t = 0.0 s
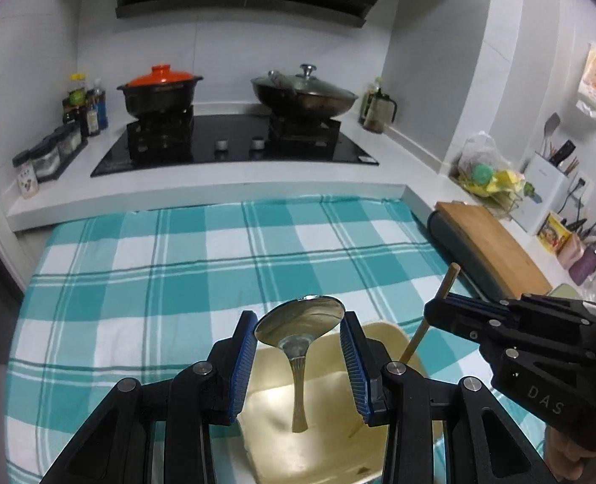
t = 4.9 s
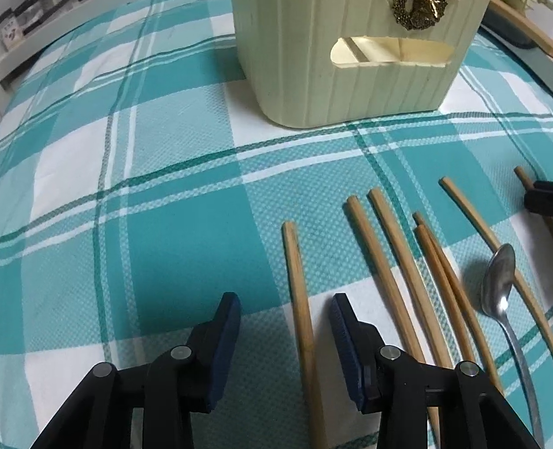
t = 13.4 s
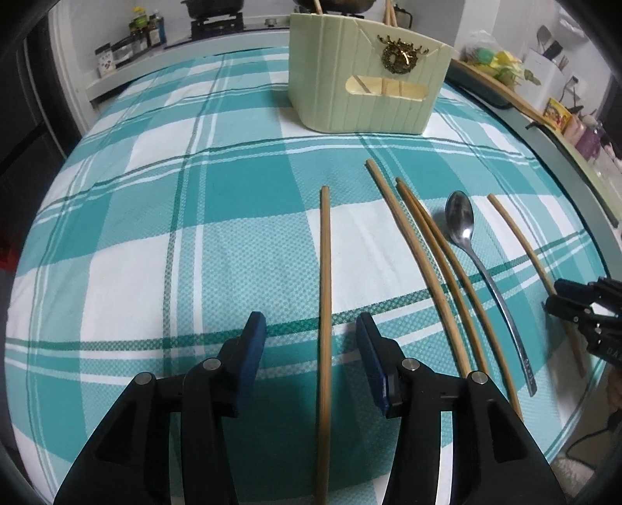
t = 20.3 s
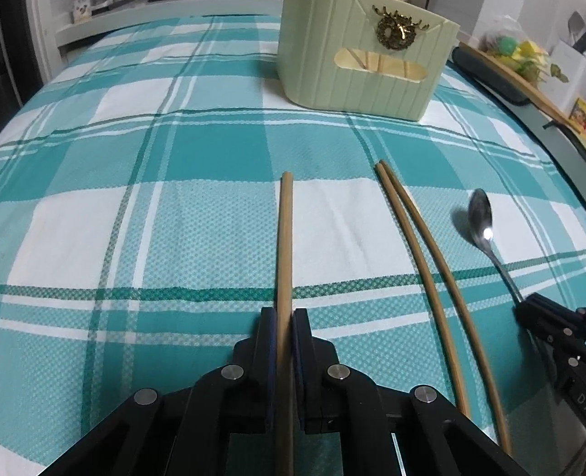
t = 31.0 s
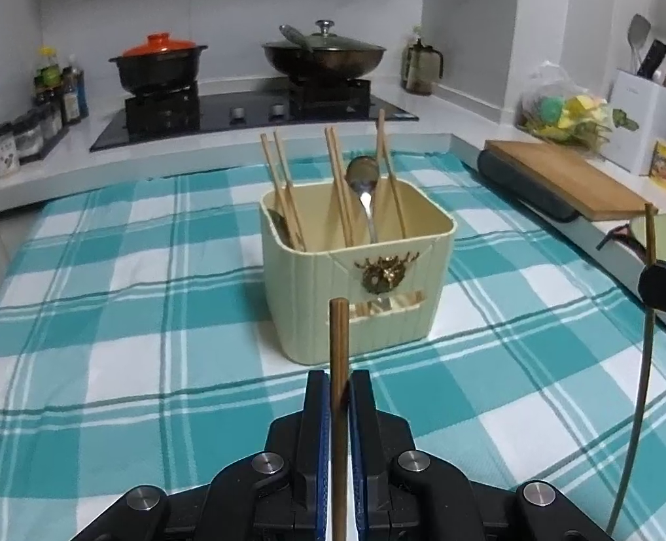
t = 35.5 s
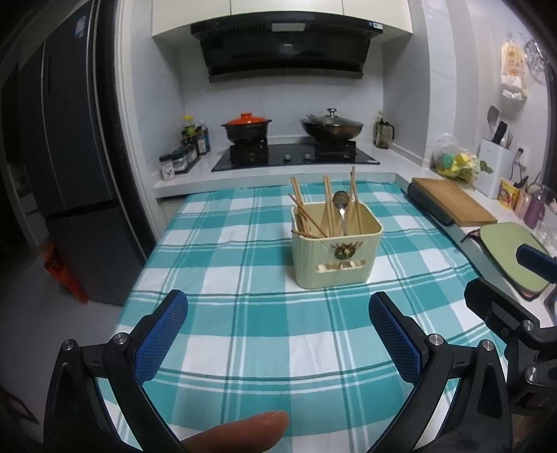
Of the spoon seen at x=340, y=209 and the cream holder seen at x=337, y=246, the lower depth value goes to the cream holder.
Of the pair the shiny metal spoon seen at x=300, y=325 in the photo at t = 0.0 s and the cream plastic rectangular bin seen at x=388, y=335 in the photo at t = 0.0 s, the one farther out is the cream plastic rectangular bin.
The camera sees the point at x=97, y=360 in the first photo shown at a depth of 24.2 cm.
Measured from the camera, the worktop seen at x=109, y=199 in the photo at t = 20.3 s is 15.3 cm away.
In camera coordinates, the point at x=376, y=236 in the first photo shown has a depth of 52.9 cm.
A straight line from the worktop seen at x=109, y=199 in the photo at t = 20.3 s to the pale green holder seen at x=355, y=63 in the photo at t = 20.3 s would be 22.3 cm long.
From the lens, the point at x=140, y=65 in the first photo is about 65.8 cm away.
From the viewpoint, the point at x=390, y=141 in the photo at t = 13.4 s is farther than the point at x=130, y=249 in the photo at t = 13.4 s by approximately 8.2 cm.
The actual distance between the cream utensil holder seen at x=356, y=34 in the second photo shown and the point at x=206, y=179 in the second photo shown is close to 11.6 cm.
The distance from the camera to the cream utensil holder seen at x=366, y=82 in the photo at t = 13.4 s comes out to 17.4 cm.
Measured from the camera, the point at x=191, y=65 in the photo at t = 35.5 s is 96.8 cm away.
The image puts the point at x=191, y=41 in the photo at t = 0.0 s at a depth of 67.1 cm.
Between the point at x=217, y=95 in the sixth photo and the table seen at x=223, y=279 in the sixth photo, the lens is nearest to the table seen at x=223, y=279 in the sixth photo.
